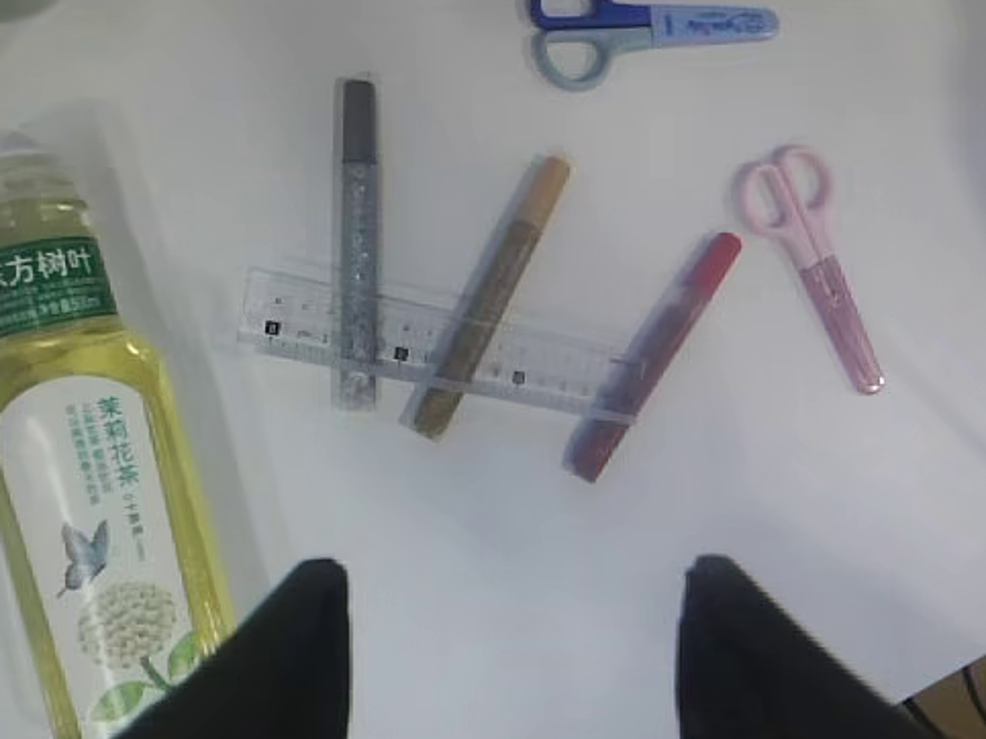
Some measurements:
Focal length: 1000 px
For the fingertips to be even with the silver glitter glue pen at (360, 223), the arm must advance 28.7cm.
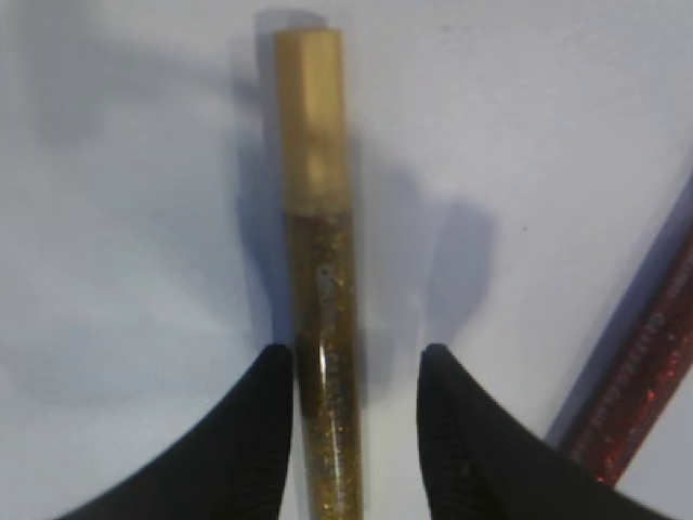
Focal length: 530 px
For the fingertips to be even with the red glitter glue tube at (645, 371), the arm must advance 0.7cm.
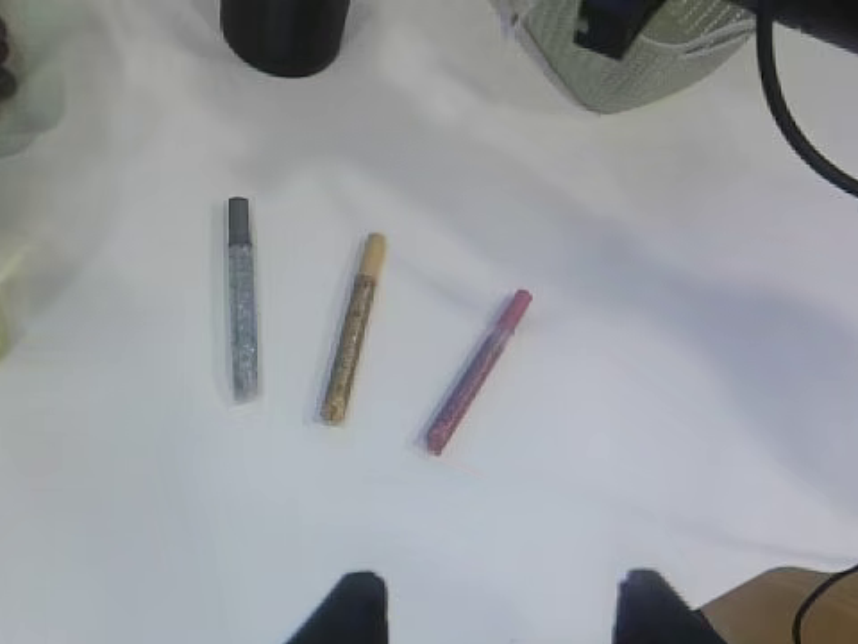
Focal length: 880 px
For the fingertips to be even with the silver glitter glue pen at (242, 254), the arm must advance 42.0cm.
